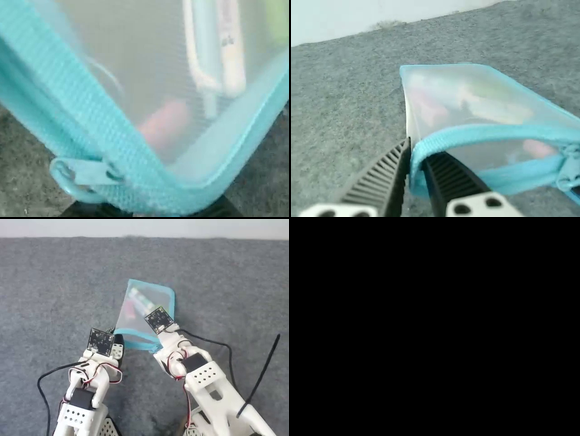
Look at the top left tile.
Report the point-to-point distance between the zip slider @ (x=81, y=175) and the stationery @ (x=217, y=41). Answer: 121 millimeters
What distance separates the spot at (x=261, y=160) from the camera? Answer: 165 millimeters
What's the z-distance of the zip slider @ (x=81, y=175) from the camera? Answer: 93 millimeters
Let me know the depth of the spot at (x=225, y=212). Answer: 93 millimeters
Would you say the stationery @ (x=217, y=41) sits under 370 millimeters away from the camera? Answer: Yes
